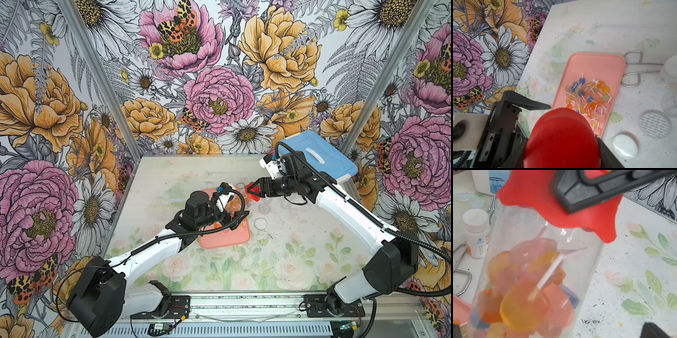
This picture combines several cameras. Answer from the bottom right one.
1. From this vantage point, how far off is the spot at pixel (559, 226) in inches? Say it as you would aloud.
Three inches.
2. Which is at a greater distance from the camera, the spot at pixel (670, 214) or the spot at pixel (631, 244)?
The spot at pixel (670, 214).
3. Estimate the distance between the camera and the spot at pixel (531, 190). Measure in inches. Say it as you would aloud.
Three inches.
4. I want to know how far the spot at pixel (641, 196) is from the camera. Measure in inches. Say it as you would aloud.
Twenty-six inches.
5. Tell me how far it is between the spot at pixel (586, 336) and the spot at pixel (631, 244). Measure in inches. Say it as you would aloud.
Ten inches.
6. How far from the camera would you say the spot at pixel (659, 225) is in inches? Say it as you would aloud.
Twenty-two inches.
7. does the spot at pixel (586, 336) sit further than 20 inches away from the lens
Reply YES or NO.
NO.
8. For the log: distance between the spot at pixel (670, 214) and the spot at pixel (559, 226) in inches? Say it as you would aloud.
Twenty-seven inches.
